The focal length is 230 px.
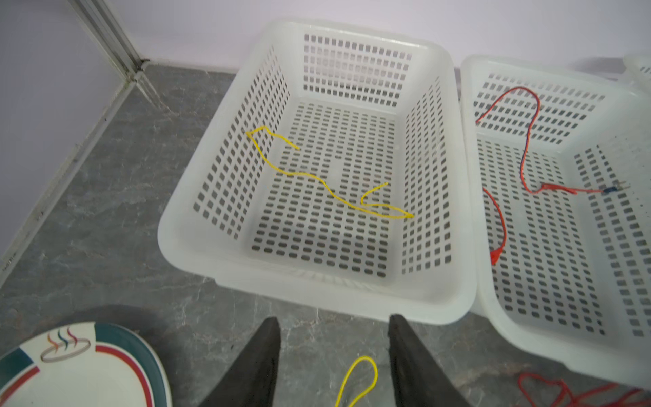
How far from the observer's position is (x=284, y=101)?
372 mm

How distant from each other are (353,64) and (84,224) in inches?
16.59

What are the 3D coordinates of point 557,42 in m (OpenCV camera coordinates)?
(0.387, -0.252, 0.388)

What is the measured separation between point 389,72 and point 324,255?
0.918 ft

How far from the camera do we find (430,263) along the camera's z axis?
8.89 inches

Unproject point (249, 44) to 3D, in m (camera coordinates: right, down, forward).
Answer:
(-0.147, -0.266, 0.418)

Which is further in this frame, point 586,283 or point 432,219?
point 586,283

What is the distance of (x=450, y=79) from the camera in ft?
0.96

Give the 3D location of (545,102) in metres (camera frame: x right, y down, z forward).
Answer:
(0.323, -0.137, 0.343)

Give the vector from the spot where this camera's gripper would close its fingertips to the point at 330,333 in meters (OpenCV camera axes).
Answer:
(0.001, 0.088, 0.161)

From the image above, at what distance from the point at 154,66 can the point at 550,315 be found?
0.71 meters

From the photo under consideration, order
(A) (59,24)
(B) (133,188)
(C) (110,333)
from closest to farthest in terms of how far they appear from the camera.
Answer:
(C) (110,333)
(B) (133,188)
(A) (59,24)

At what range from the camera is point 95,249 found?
27.8cm

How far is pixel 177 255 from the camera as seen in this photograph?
18.0 centimetres

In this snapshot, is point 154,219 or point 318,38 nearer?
point 154,219

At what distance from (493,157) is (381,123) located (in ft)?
0.62

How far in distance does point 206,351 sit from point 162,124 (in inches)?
12.81

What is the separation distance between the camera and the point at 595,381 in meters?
0.25

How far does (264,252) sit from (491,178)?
1.142 ft

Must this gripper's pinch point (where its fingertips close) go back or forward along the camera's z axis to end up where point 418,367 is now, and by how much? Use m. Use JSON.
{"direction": "back", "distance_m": 0.027}

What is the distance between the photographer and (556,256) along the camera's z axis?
0.30m

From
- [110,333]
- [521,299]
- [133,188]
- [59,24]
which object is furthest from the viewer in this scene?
[59,24]

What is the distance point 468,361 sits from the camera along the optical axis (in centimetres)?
25.2

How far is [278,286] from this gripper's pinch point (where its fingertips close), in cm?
9.1

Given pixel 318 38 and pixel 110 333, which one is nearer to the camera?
pixel 110 333

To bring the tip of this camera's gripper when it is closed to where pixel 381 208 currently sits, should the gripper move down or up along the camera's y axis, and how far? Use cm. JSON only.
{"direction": "up", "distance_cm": 4.1}

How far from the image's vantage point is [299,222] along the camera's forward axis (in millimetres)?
301
